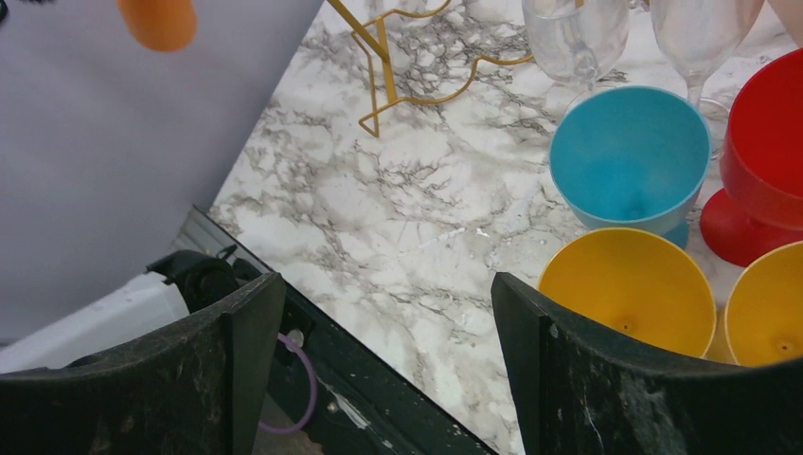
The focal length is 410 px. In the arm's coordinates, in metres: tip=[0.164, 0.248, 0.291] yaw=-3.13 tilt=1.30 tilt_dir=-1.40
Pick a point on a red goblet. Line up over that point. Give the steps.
Red goblet: pixel (768, 217)
Where the gripper would land: (555, 349)
Gap right in the picture ~ 0.146 m
Gap up in the picture ~ 0.049 m
Picture right, in the arm's axes = (cos(yaw), sin(yaw)) = (cos(-3.13), sin(-3.13)) = (-1.000, -0.012)
Picture up, in the arm's axes = (-sin(yaw), cos(yaw)) = (0.012, -1.000)
Move = gap right * picture right + gap up * picture up = 0.146 * (-1.000, -0.012) + 0.049 * (0.012, -1.000) = (-0.145, -0.051) m
Target = tip + move = (0.164, 0.248) + (-0.145, -0.051) = (0.019, 0.197) m
Distance to move = sqrt((-0.145)**2 + (-0.051)**2) = 0.154 m
Already lined up (within 0.02 m)? 0.154 >= 0.02, so no
